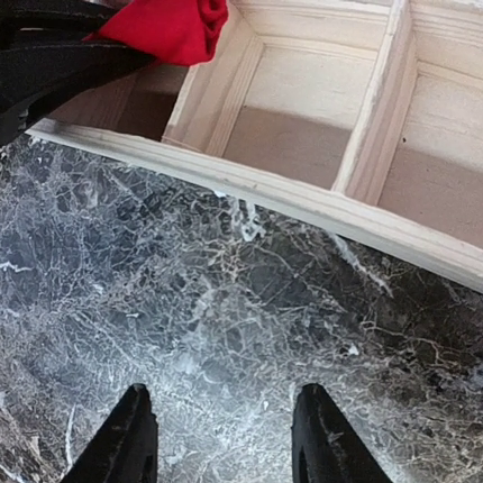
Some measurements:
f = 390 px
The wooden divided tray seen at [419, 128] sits 126 millimeters from the gripper's fingertips.
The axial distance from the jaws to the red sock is 101 millimeters.
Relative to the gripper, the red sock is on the left.
